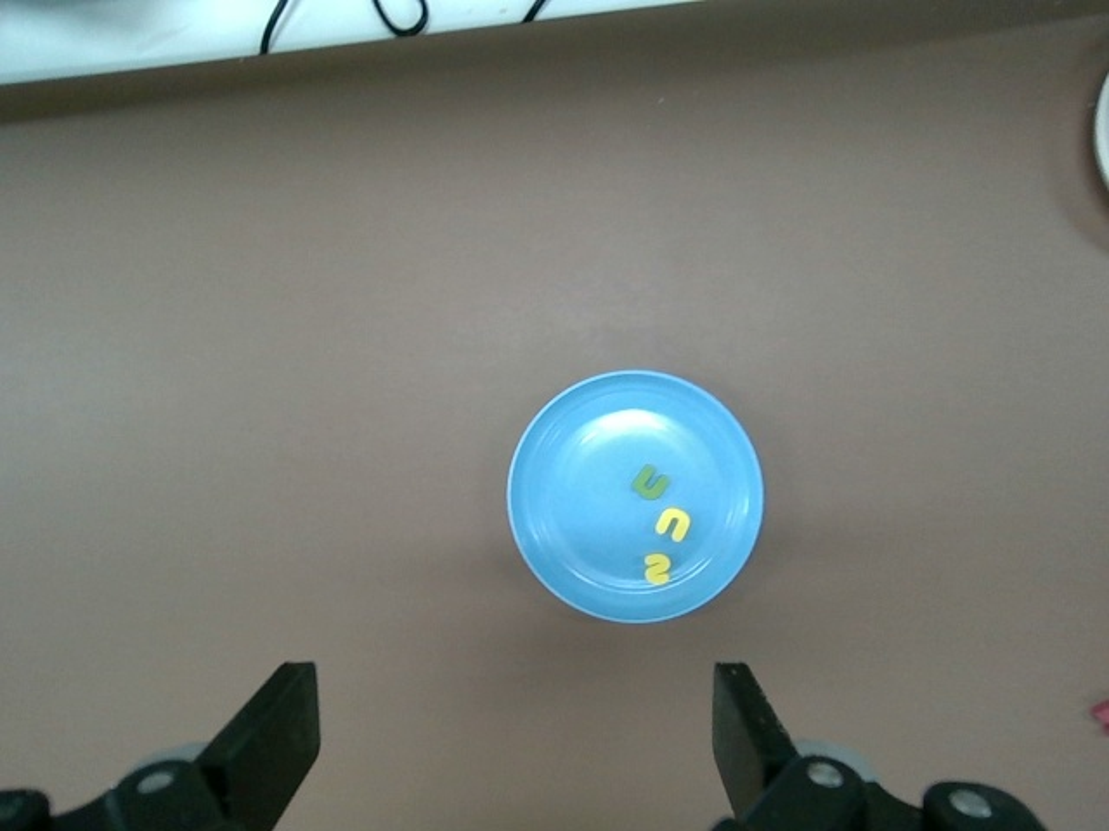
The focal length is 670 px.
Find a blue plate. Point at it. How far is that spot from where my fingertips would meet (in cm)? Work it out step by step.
Where the fingertips would meet: pixel (517, 677), depth ≈ 16.4 cm
Blue plate: pixel (633, 475), depth ≈ 54.1 cm
Forward = object depth - fingertip depth = 54.1 - 16.4 = 37.7 cm
Right of the fingertips ≈ 6.9 cm
Down from the fingertips ≈ -2.1 cm
Distance = √(forward² + right² + down²) = √(37.7² + 6.9² + (-2.1)²) = 38.4 cm
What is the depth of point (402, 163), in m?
0.56
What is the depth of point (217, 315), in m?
0.58
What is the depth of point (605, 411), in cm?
54.1
